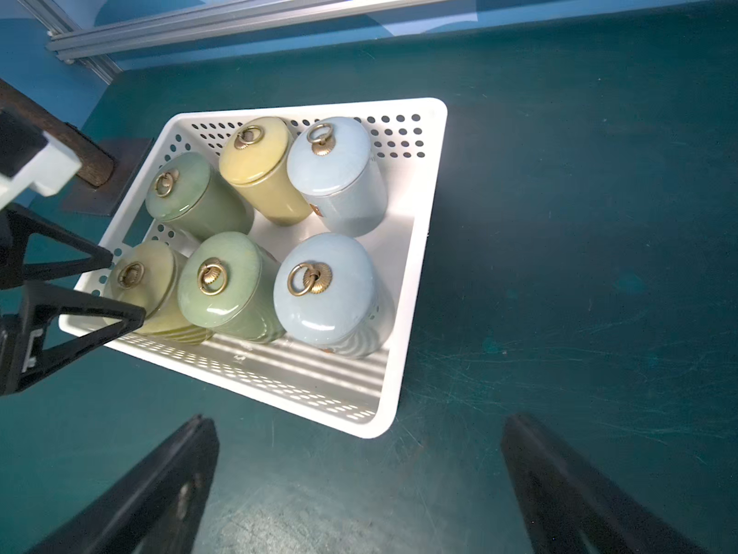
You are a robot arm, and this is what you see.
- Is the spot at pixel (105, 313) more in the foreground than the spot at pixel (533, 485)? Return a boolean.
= false
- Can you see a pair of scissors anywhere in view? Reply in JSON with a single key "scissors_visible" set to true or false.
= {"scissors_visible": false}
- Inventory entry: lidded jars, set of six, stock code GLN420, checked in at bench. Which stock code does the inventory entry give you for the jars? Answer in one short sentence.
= The stock code is GLN420.
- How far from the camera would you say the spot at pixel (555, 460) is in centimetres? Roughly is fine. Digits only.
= 8
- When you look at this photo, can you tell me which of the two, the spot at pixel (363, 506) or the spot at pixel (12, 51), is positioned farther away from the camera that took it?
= spot at pixel (12, 51)
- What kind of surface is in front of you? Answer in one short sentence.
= It is a dark green, scuffed tabletop.
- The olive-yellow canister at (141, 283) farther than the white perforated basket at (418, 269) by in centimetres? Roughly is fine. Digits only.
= 4
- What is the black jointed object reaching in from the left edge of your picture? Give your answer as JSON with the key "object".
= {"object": "robot gripper"}
